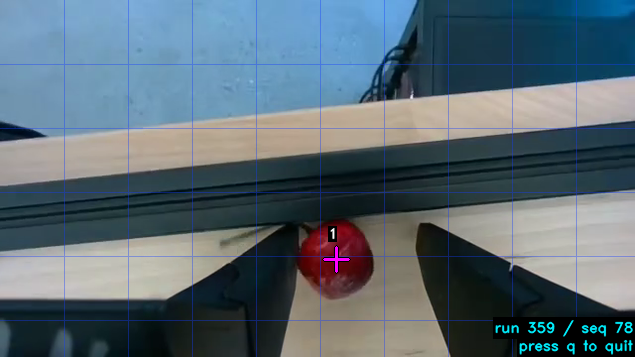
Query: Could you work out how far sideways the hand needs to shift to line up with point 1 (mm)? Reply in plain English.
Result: My estimate is 5mm left.
